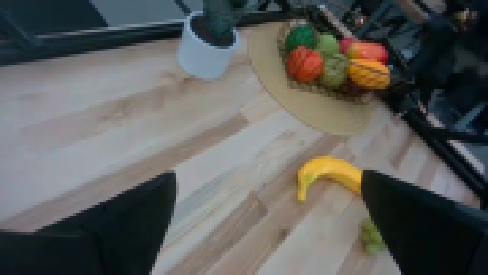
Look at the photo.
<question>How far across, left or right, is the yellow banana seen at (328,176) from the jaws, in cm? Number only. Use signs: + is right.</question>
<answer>13.3</answer>
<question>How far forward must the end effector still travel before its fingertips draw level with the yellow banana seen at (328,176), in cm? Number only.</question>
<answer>29.2</answer>
